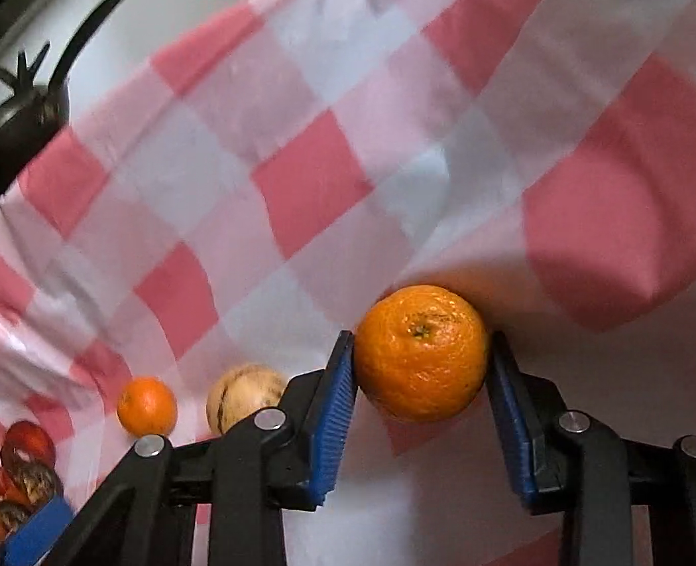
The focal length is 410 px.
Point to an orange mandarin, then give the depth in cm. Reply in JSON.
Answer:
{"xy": [422, 351], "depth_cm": 9.8}

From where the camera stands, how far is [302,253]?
19.6 centimetres

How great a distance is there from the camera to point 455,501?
0.12 meters

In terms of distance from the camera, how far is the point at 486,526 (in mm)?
114

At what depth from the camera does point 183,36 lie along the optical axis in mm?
162

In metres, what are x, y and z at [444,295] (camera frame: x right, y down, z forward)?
(0.025, 0.003, 0.107)

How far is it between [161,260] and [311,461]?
0.18 meters

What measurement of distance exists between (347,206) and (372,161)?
0.02 metres

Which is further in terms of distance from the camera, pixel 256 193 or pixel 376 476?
pixel 256 193

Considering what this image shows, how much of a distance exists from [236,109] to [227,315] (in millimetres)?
107

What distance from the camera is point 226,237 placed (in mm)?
209

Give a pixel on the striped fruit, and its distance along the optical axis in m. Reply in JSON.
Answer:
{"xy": [242, 396], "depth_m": 0.161}

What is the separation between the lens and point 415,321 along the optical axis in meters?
0.10

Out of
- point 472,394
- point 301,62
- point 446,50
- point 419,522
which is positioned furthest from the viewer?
point 301,62

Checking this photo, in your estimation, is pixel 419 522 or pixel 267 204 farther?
pixel 267 204

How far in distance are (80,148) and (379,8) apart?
170 mm

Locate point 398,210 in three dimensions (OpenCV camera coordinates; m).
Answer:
(0.020, -0.030, 0.165)

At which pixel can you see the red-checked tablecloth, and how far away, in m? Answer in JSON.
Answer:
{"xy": [313, 194], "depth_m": 0.190}

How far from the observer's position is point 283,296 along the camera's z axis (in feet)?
0.67

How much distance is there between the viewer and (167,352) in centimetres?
24.2
